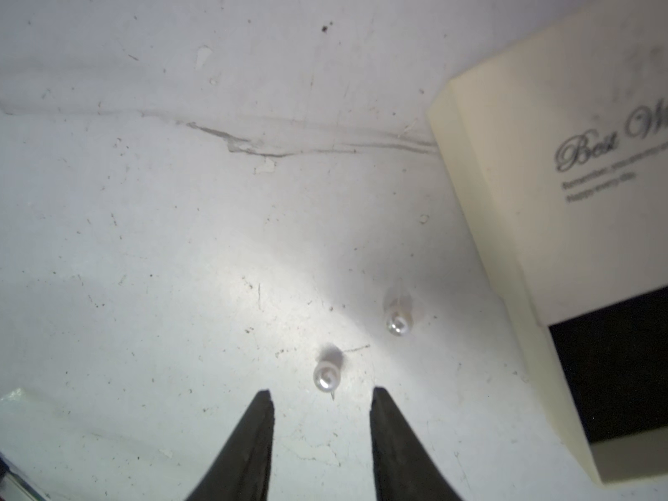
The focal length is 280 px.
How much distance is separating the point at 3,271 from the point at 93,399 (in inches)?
3.65

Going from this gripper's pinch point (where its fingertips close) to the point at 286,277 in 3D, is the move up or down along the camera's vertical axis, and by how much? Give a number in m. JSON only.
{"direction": "up", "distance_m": 0.036}

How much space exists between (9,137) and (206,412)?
0.18 m

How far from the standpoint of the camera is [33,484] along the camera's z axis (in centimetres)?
19.2

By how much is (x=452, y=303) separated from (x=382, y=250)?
39 millimetres

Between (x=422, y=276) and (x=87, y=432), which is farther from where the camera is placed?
(x=87, y=432)

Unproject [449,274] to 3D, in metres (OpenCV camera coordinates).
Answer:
(0.053, 0.010, 0.132)

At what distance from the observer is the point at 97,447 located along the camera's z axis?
0.582 ft

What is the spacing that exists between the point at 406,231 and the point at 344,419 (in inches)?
3.88

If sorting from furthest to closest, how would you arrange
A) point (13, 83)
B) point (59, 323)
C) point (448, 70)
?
point (59, 323), point (13, 83), point (448, 70)

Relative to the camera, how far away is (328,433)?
6.08 inches

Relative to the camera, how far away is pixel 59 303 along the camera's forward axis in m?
0.16

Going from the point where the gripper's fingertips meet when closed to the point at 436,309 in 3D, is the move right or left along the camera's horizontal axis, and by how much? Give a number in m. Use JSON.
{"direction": "right", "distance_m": 0.053}

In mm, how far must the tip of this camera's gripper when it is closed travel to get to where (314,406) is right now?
64

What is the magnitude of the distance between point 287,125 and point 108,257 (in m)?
0.12

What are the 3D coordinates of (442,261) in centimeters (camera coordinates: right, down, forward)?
(4.9, 0.4, 13.2)

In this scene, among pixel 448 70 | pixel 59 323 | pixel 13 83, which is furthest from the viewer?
pixel 59 323

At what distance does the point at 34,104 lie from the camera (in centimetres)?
14.1

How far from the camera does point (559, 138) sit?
8.5 centimetres

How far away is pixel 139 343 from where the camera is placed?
0.16 meters

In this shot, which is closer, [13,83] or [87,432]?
[13,83]

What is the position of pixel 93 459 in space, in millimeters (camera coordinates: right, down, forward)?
(-160, 130, 180)

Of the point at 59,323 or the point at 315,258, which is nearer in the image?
the point at 315,258

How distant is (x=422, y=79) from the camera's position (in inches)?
4.69

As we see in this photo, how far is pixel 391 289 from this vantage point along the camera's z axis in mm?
137

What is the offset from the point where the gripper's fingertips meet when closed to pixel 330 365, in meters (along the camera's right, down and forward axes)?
(0.003, 0.005, 0.049)

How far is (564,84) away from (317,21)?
0.09 meters
